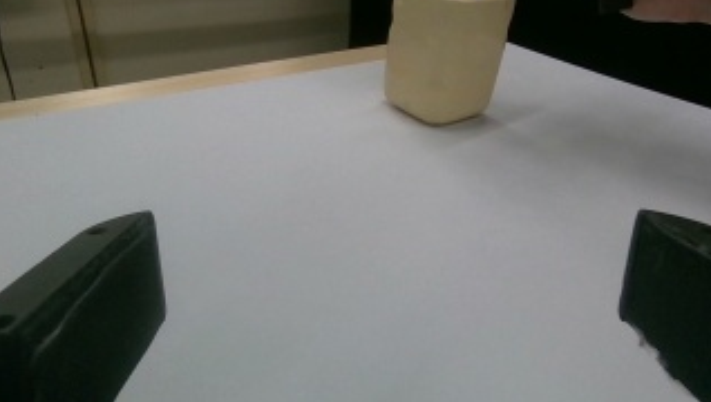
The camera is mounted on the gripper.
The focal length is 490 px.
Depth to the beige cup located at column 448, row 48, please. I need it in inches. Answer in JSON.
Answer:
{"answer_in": 15.4}
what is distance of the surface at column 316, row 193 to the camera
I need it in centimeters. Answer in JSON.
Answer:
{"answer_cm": 32.8}
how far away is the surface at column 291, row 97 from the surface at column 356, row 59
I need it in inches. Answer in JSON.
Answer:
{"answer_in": 8.1}
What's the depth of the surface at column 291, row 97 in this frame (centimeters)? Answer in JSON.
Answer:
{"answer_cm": 46.6}
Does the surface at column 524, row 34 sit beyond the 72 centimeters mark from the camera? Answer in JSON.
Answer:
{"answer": true}
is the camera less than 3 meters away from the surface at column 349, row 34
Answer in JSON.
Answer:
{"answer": true}
